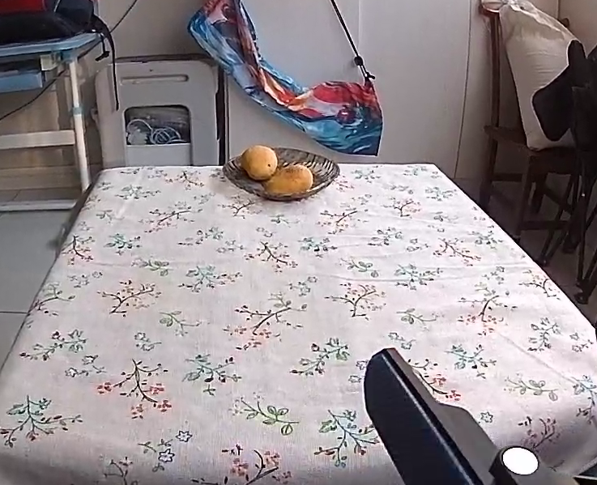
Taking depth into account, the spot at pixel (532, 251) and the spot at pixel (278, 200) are 113.9 cm apart.
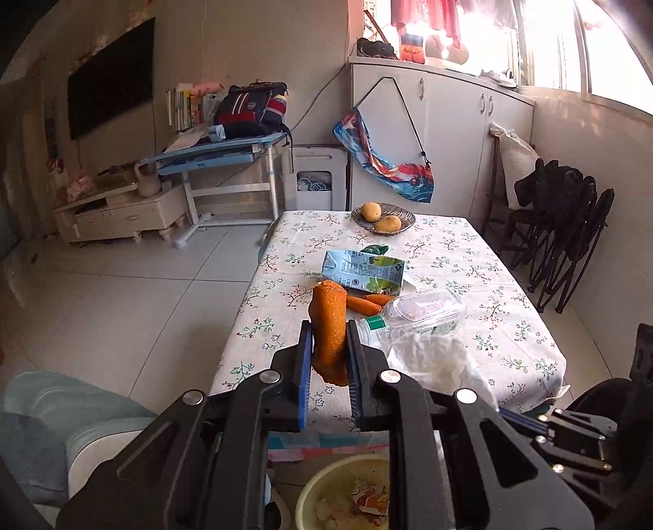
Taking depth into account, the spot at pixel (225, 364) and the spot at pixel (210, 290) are 87.7 cm apart.
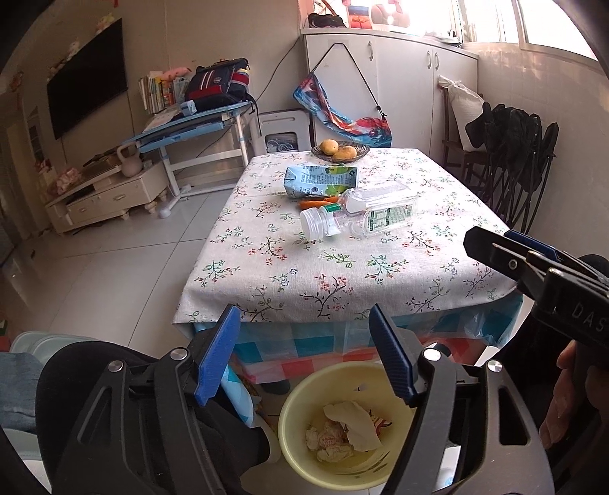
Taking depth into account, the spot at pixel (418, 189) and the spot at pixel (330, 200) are 19.3 cm apart.
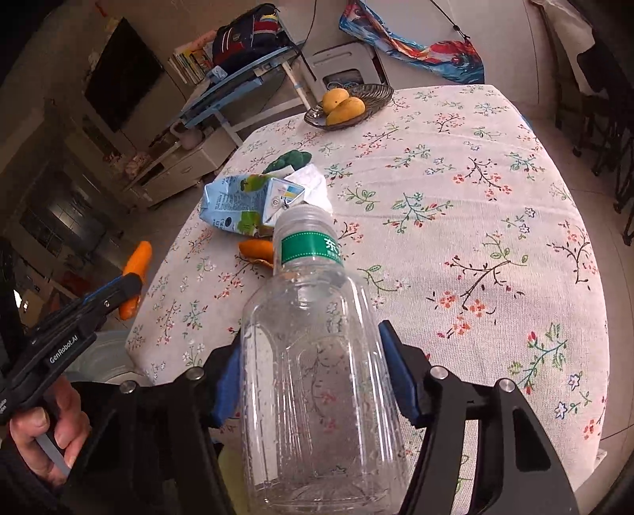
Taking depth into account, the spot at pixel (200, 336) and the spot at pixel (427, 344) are 19.1 cm apart.
